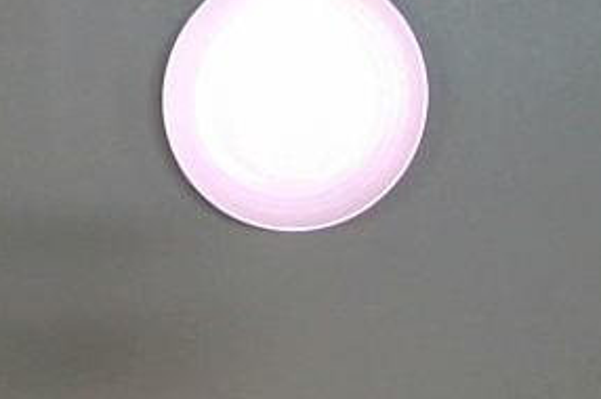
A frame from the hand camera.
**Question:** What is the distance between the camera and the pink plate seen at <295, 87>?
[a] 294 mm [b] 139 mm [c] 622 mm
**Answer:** c

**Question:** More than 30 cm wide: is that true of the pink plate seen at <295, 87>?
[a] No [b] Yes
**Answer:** a

